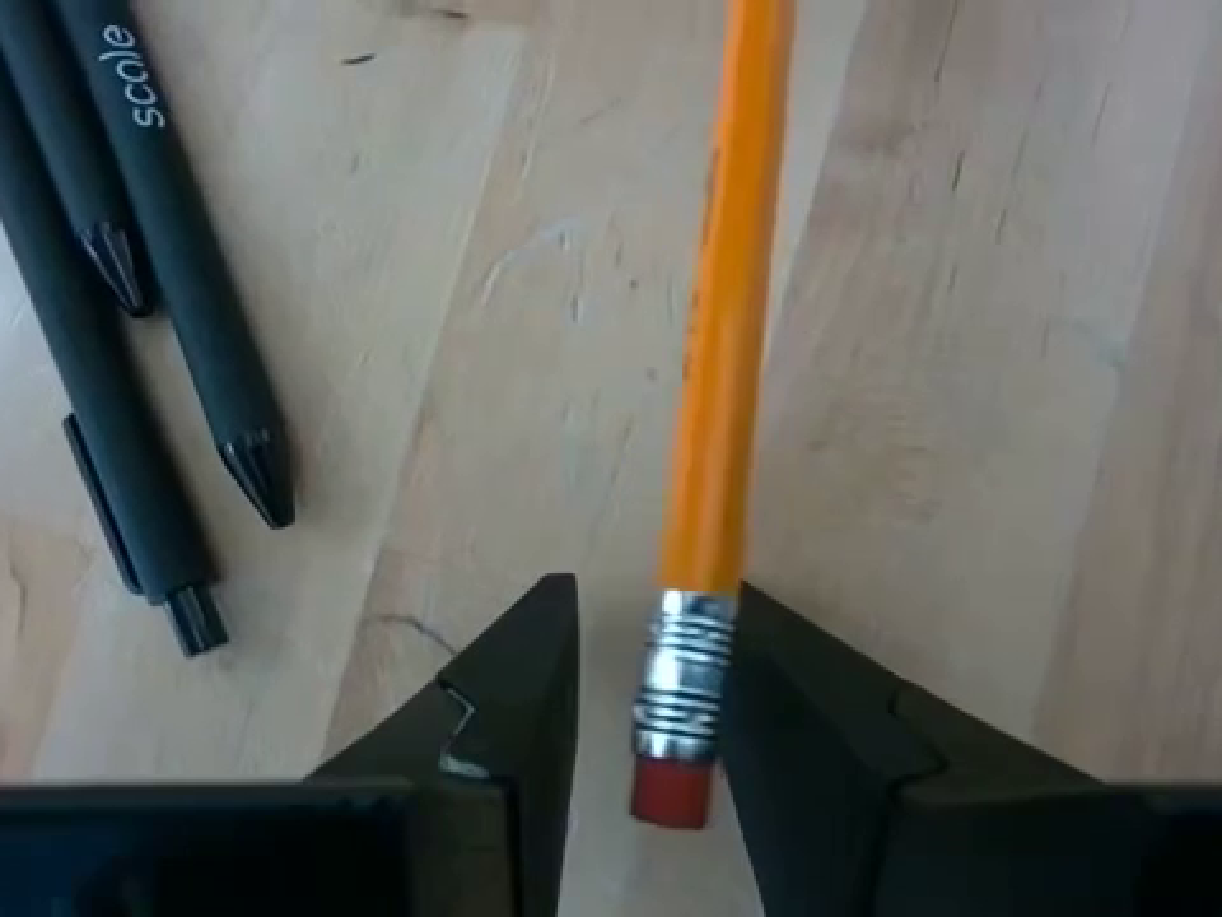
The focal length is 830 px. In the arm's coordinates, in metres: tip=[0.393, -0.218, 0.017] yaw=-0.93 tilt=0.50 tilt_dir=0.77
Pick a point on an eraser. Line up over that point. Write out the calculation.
Eraser: pixel (673, 793)
Spot straight below the gripper: (642, 609)
Error right in the picture ≈ 0.003 m
Error up in the picture ≈ -0.017 m
Picture right, in the arm's axes = (cos(yaw), sin(yaw)) = (cos(-0.93), sin(-0.93)) = (0.598, -0.802)
Picture up, in the arm's axes = (-sin(yaw), cos(yaw)) = (0.802, 0.598)
Move = error right · picture right + error up · picture up = 0.003 · (0.598, -0.802) + (-0.017) · (0.802, 0.598) = (-0.012, -0.013) m
Target = tip + move = (0.393, -0.218) + (-0.012, -0.013) = (0.381, -0.231) m
Length of the move = √((-0.012)² + (-0.013)²) = 0.018 m
Lined up before moving (within 0.02 m)? 0.018 < 0.02, so yes
